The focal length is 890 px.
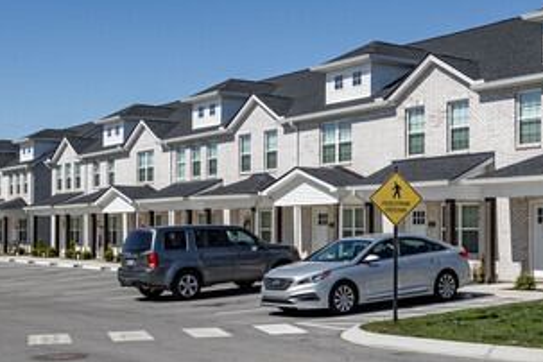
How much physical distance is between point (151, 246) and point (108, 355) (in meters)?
9.95

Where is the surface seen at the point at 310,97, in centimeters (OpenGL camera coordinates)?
(165, 347, -3698)

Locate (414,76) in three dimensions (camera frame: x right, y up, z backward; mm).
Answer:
(4712, 3448, -28883)

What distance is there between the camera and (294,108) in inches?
1439

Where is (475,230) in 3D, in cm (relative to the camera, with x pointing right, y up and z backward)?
(620, -150, -2660)

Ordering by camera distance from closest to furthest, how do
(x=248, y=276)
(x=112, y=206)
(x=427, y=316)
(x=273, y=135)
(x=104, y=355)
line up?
(x=104, y=355) < (x=427, y=316) < (x=248, y=276) < (x=273, y=135) < (x=112, y=206)

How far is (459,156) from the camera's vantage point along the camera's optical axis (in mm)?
26962

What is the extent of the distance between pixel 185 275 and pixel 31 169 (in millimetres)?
41123

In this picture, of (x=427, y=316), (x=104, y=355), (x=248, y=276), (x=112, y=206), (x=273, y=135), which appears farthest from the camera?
(x=112, y=206)

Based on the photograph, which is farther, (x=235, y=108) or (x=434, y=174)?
(x=235, y=108)

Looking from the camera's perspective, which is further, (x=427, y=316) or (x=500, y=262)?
(x=500, y=262)

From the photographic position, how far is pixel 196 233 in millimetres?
23583

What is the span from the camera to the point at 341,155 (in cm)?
3304

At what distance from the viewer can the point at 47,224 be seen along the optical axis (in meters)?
59.0

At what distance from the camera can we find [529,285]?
73.5 feet

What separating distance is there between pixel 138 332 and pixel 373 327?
13.6ft

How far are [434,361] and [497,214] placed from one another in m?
13.9

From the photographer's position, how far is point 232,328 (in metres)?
16.4

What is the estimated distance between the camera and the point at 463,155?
88.7 ft

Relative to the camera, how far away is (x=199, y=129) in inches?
1684

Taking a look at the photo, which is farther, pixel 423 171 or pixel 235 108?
pixel 235 108

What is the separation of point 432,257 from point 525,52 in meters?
10.0

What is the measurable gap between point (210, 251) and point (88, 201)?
26898 millimetres
